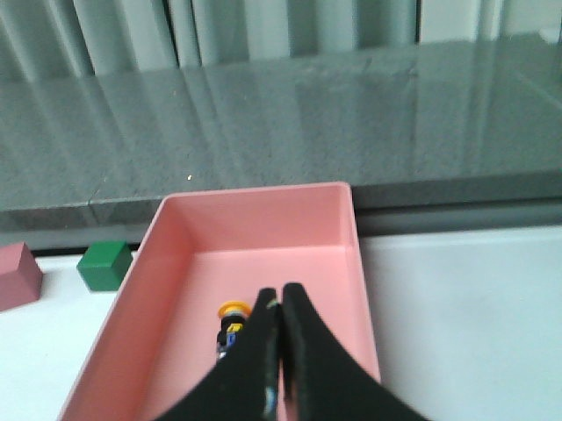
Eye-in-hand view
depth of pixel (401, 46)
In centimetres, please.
104.8cm
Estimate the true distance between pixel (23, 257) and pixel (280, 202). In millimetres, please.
343mm
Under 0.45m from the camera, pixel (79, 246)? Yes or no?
no
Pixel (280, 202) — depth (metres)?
0.547m
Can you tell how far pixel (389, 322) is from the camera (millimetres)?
481mm
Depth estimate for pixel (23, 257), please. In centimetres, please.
56.8cm
